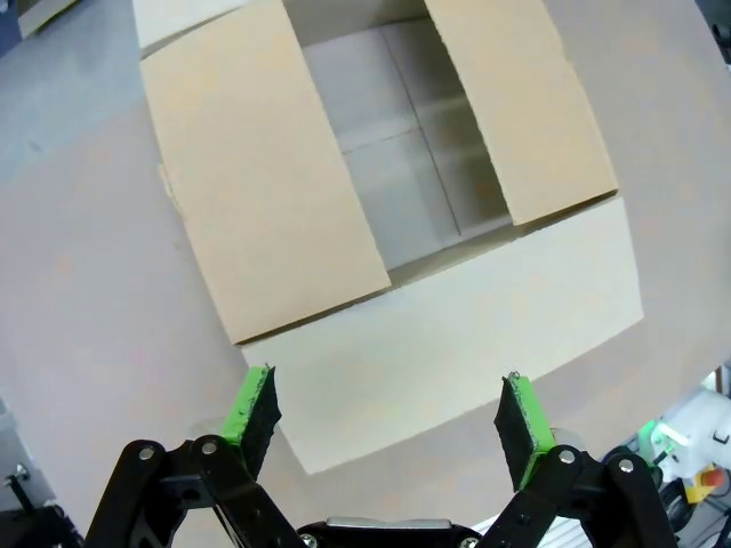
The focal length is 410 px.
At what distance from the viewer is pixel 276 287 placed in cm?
28.6

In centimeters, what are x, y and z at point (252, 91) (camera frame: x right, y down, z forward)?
(-8.2, -13.6, 27.2)

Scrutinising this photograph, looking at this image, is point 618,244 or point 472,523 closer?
point 618,244

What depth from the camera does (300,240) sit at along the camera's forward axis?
285 mm

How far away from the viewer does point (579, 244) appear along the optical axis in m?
0.31

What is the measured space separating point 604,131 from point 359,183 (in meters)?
0.30

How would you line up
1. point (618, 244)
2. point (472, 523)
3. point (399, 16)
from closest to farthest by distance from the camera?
point (618, 244) → point (399, 16) → point (472, 523)

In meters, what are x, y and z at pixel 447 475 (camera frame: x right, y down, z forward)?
(0.089, 0.216, 0.419)

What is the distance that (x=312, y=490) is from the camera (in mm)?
405

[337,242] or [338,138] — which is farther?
[338,138]

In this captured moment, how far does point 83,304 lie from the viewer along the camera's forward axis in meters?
0.37

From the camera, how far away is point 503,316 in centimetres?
30.8

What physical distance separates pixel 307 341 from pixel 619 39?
1.758ft

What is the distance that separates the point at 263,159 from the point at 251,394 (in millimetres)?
202

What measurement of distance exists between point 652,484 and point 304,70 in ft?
1.01

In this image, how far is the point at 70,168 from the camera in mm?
360

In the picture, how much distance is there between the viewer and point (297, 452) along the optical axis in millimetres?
303

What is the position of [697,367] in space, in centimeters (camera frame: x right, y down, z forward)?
(47.3, 12.5, 45.2)

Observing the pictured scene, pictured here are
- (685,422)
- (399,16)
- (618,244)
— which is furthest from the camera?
(685,422)

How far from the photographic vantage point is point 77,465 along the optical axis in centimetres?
37.7

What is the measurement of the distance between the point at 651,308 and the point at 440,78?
375 mm

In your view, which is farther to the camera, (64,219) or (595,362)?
(595,362)

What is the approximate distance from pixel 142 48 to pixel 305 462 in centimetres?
35.5
